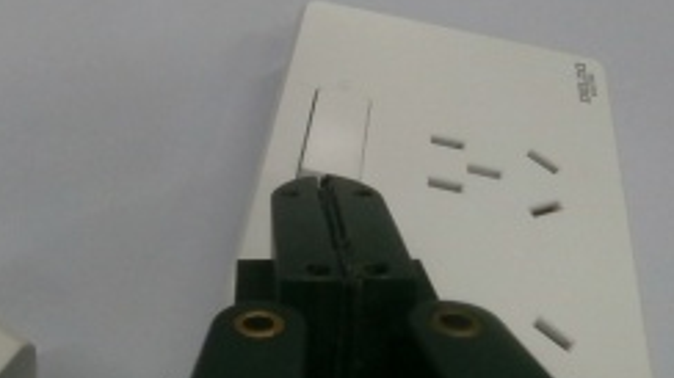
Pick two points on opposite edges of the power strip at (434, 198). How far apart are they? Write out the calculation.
Physical size ≈ 8.4 cm
Endpoints: (265, 154), (629, 249)
Size in the image = √((629 − 265)² + (249 − 154)²) = 376 px
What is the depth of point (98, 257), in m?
0.148
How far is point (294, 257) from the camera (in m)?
0.081
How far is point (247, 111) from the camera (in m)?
0.177
